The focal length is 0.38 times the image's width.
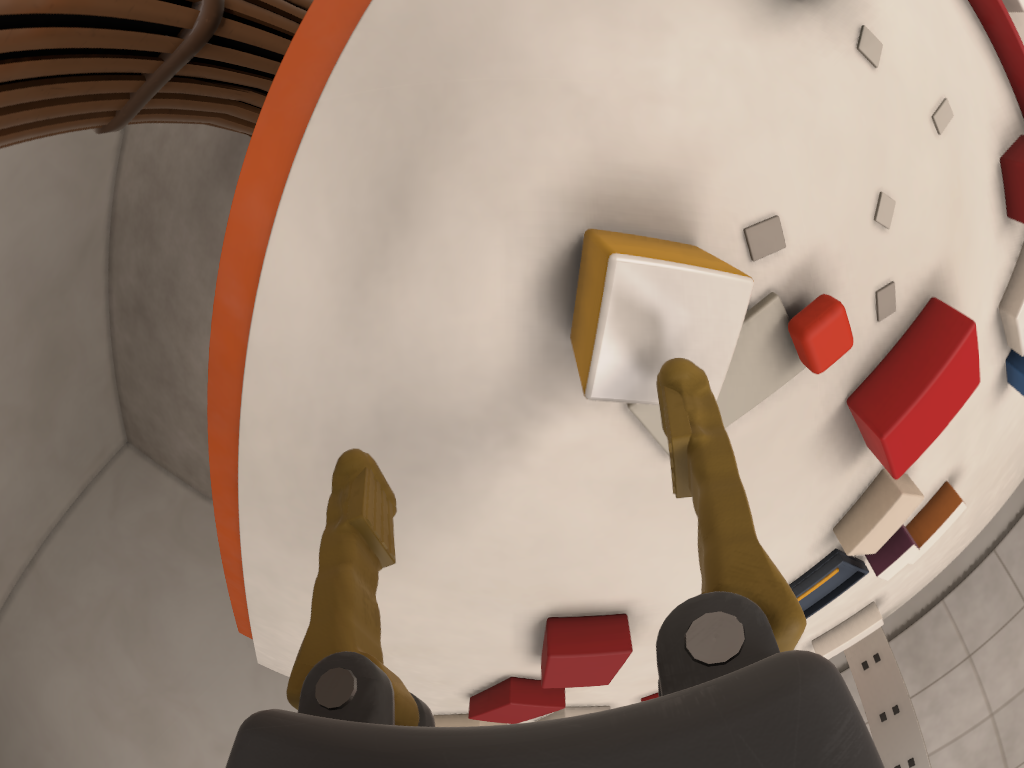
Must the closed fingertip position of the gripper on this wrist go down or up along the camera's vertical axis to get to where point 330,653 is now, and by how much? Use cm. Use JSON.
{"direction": "down", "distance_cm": 3.5}

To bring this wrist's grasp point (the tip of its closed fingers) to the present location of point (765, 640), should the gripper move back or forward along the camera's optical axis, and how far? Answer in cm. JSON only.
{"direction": "back", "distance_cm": 9.6}

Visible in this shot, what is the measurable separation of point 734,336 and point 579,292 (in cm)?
7.5

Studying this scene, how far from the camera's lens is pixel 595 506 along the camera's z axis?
0.27 meters

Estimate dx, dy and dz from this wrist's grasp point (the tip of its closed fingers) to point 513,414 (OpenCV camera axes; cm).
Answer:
(-0.1, -0.2, 9.6)

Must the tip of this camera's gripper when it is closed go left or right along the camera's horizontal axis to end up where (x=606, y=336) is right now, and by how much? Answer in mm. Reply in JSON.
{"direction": "right", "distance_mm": 33}

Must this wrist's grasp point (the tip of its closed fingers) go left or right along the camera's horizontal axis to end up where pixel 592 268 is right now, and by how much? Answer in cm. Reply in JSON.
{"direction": "right", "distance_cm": 3.1}

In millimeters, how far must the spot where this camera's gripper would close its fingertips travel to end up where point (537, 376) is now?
86

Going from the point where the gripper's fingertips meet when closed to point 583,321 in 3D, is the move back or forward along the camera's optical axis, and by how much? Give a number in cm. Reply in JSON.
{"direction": "forward", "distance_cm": 3.0}

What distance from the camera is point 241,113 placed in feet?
1.43

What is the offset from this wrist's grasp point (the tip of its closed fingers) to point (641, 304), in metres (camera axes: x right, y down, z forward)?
(0.044, -0.048, -0.004)

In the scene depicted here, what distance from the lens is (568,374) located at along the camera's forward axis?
8.46 inches

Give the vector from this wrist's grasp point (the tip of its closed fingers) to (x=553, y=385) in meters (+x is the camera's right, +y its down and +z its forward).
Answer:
(0.022, -0.019, 0.085)

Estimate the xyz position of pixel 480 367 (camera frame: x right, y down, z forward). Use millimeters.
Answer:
(-17, -9, 214)

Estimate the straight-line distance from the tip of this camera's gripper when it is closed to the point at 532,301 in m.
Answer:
0.09

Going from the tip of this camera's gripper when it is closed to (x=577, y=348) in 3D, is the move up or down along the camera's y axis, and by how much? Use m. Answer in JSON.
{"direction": "up", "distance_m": 0.036}

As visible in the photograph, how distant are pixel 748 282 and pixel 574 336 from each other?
0.09 metres

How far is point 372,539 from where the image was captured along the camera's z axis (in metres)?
0.10

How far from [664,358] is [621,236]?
59 millimetres

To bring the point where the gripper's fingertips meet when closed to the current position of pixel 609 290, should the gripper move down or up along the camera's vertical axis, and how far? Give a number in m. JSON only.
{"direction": "up", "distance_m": 0.052}
